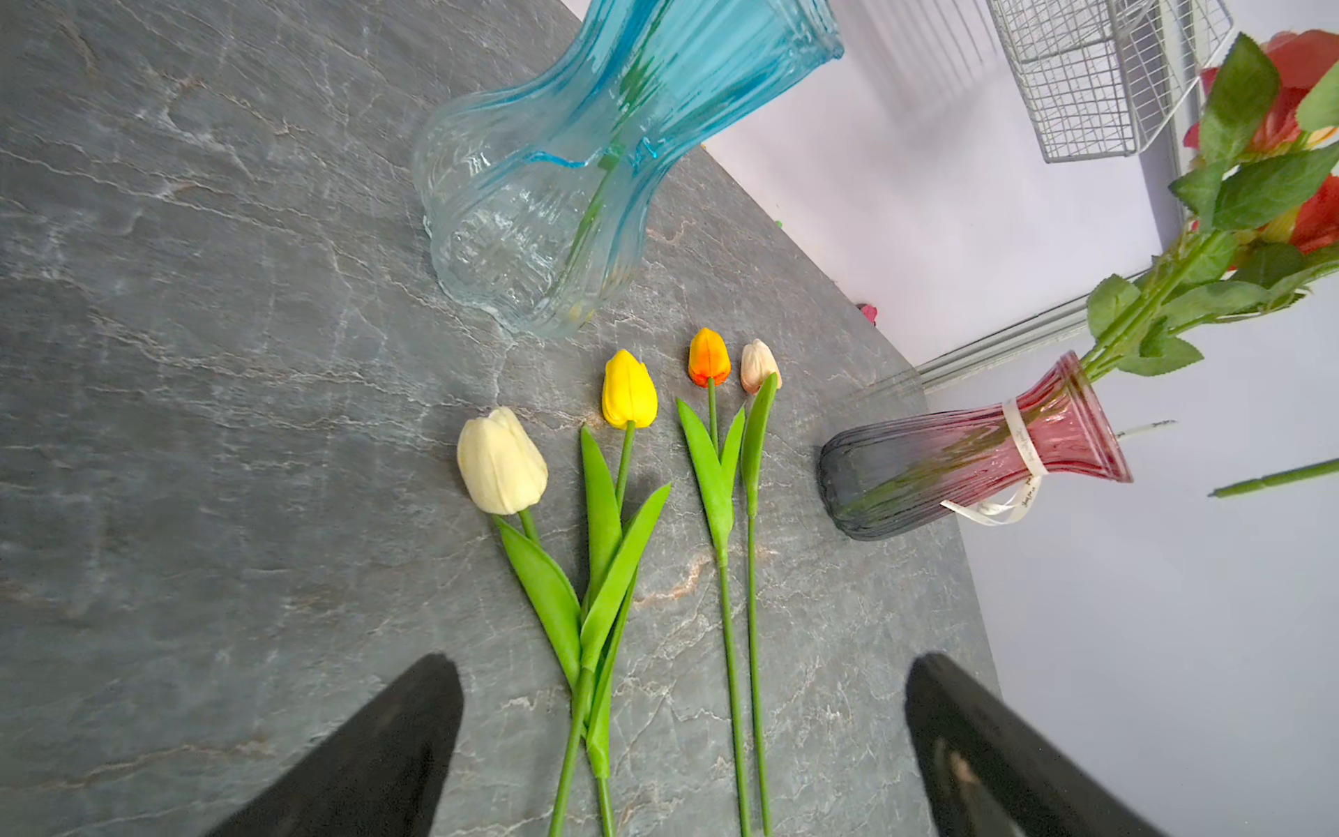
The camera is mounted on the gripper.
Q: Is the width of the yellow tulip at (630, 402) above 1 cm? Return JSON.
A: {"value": true}
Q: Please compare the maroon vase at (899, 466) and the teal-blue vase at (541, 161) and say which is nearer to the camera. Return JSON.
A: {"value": "teal-blue vase"}
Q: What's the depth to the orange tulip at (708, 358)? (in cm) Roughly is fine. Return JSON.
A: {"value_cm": 35}
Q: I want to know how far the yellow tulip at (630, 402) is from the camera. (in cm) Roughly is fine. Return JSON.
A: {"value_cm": 28}
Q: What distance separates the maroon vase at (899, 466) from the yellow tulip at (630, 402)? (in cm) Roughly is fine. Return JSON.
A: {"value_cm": 27}
